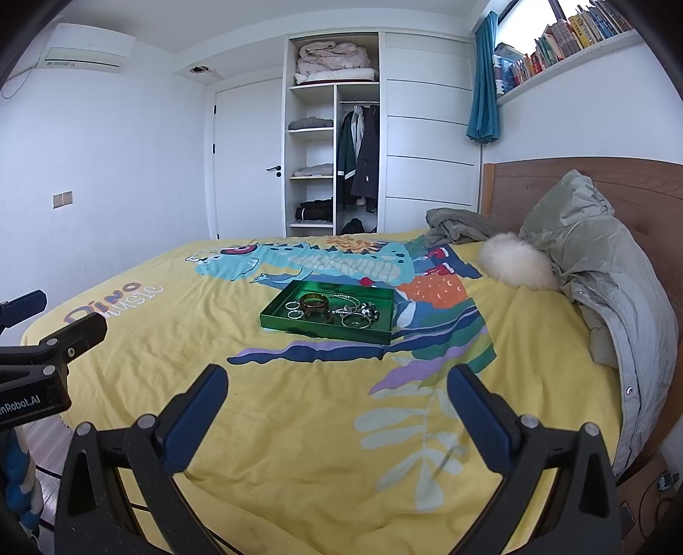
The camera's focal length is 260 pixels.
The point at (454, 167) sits 1566mm from the camera.
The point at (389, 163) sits 1647mm from the camera.
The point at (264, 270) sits 943mm from the camera.
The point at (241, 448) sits 300mm from the camera.
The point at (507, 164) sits 1055mm from the camera.
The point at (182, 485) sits 224mm from the camera.
